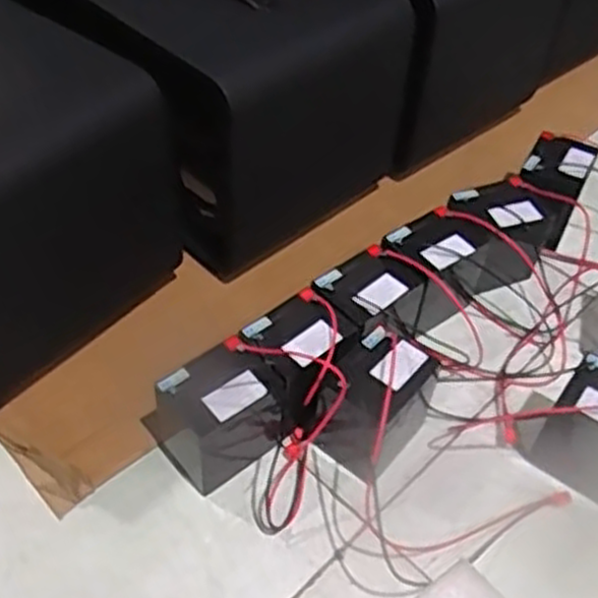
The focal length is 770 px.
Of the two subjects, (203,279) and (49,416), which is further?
(203,279)

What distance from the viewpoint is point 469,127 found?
103.6 centimetres

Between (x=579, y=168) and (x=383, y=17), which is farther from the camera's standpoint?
(x=579, y=168)

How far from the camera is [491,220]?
0.824 metres

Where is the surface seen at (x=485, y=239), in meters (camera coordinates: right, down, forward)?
(0.192, -0.062, 0.805)

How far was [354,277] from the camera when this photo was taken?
2.488ft

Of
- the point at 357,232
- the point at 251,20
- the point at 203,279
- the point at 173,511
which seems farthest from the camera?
the point at 357,232

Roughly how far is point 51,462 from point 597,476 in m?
0.495

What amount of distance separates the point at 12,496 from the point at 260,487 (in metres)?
0.223

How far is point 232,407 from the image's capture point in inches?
25.61

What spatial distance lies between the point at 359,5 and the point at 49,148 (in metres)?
0.359

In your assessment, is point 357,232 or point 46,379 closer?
point 46,379

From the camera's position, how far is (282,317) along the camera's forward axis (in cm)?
71.7

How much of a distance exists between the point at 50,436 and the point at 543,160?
0.609 meters

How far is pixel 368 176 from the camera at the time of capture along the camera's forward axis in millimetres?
932

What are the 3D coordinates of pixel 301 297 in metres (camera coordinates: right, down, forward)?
(0.002, -0.002, 0.732)

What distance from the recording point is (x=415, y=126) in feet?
3.036

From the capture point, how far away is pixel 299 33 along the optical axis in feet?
2.474

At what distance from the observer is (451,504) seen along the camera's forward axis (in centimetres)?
71.2

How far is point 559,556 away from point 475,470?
10.0 centimetres

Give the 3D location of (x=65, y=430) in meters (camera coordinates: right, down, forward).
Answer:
(-0.223, 0.126, 0.729)

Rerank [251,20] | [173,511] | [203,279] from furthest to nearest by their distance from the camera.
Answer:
[203,279] → [251,20] → [173,511]

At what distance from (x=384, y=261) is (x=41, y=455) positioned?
37.5cm
